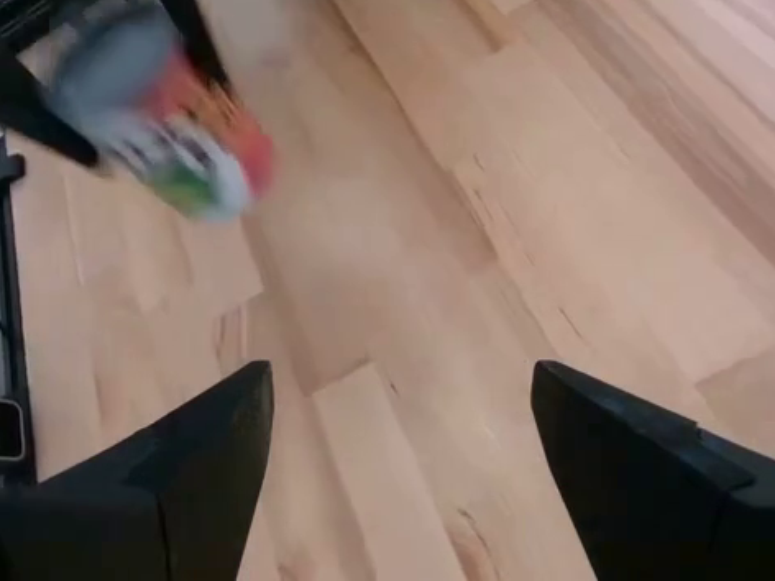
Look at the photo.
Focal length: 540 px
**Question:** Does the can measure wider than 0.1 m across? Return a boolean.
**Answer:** false

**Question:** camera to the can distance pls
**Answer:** around 0.209 m

